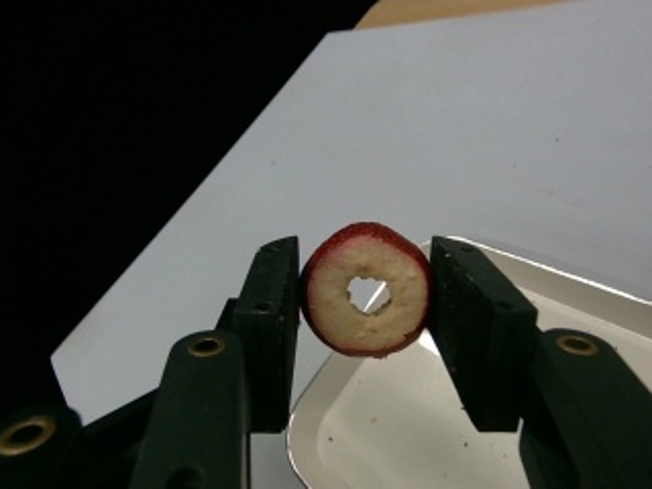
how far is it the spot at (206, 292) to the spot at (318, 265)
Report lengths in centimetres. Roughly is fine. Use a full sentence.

A straight line from the spot at (206, 292) to the spot at (318, 265) would be 33 centimetres long.

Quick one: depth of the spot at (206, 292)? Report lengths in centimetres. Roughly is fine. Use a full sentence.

Seen from the camera, the spot at (206, 292) lies at a depth of 39 centimetres.

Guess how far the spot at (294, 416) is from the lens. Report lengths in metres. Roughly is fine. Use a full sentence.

Along the camera's viewing axis, the spot at (294, 416) is 0.24 metres out.

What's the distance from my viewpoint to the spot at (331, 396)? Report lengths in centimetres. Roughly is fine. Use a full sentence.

In this image, the depth of the spot at (331, 396) is roughly 25 centimetres.

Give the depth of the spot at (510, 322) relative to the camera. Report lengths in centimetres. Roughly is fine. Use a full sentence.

The camera is separated from the spot at (510, 322) by 7 centimetres.

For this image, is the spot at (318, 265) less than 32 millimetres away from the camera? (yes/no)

no

